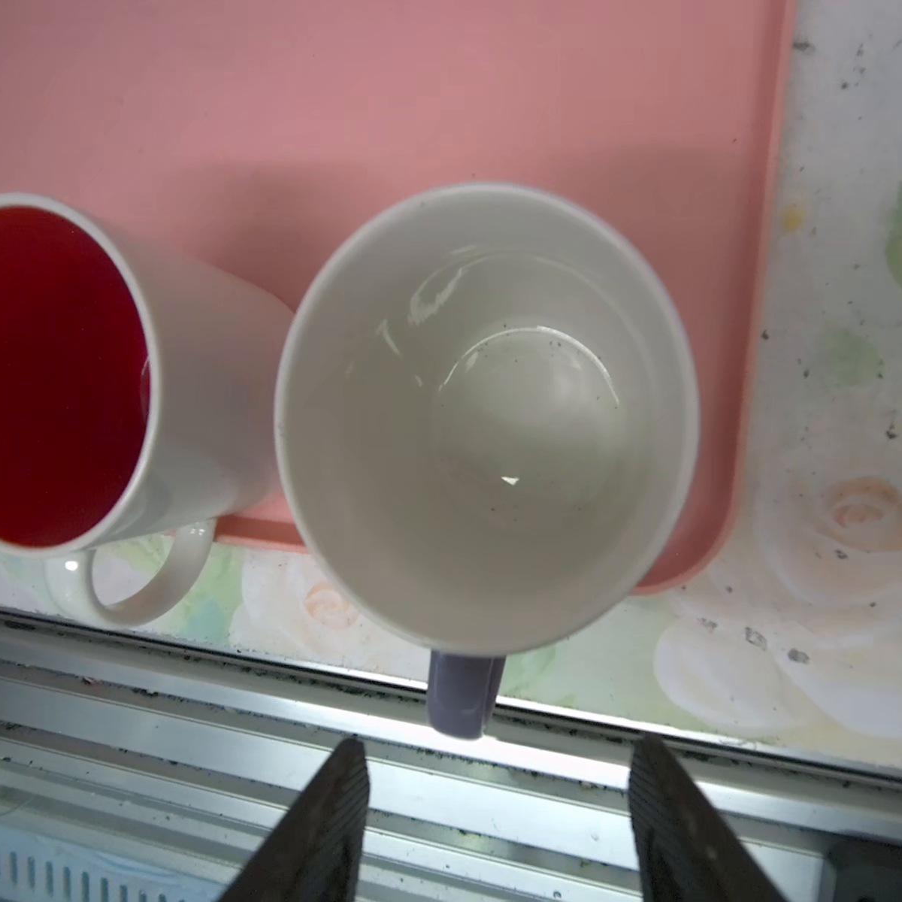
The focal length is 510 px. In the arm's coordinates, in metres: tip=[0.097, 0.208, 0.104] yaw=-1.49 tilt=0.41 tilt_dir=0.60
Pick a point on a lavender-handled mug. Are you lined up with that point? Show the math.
Lavender-handled mug: pixel (487, 414)
Going straight down, the gripper lands at: (548, 588)
Gap right in the picture ~ -0.022 m
Gap up in the picture ~ 0.061 m
Picture right, in the arm's axes = (cos(yaw), sin(yaw)) = (cos(-1.49), sin(-1.49)) = (0.081, -0.997)
Picture up, in the arm's axes = (-sin(yaw), cos(yaw)) = (0.997, 0.081)
Move = gap right * picture right + gap up * picture up = -0.022 * (0.081, -0.997) + 0.061 * (0.997, 0.081) = (0.059, 0.027) m
Goal = tip + move = (0.097, 0.208) + (0.059, 0.027) = (0.156, 0.235) m
Length of the move = sqrt(0.059**2 + 0.027**2) = 0.065 m
Lined up (within 0.02 m)? 0.065 >= 0.02, so no
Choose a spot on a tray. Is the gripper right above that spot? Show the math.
Tray: pixel (338, 95)
Going straight down, the gripper lands at: (548, 588)
Gap right in the picture ~ -0.080 m
Gap up in the picture ~ 0.171 m
Picture right, in the arm's axes = (cos(yaw), sin(yaw)) = (cos(-1.49), sin(-1.49)) = (0.081, -0.997)
Picture up, in the arm's axes = (-sin(yaw), cos(yaw)) = (0.997, 0.081)
Move = gap right * picture right + gap up * picture up = -0.080 * (0.081, -0.997) + 0.171 * (0.997, 0.081) = (0.164, 0.094) m
Goal = tip + move = (0.097, 0.208) + (0.164, 0.094) = (0.261, 0.302) m
Length of the move = sqrt(0.164**2 + 0.094**2) = 0.189 m
Lined up (within 0.02 m)? 0.189 >= 0.02, so no
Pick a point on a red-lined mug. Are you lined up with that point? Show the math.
Red-lined mug: pixel (25, 374)
Going straight down, the gripper lands at: (548, 588)
Gap right in the picture ~ -0.159 m
Gap up in the picture ~ 0.073 m
Picture right, in the arm's axes = (cos(yaw), sin(yaw)) = (cos(-1.49), sin(-1.49)) = (0.081, -0.997)
Picture up, in the arm's axes = (-sin(yaw), cos(yaw)) = (0.997, 0.081)
Move = gap right * picture right + gap up * picture up = -0.159 * (0.081, -0.997) + 0.073 * (0.997, 0.081) = (0.060, 0.164) m
Goal = tip + move = (0.097, 0.208) + (0.060, 0.164) = (0.157, 0.372) m
Length of the move = sqrt(0.060**2 + 0.164**2) = 0.175 m
Lined up (within 0.02 m)? 0.175 >= 0.02, so no
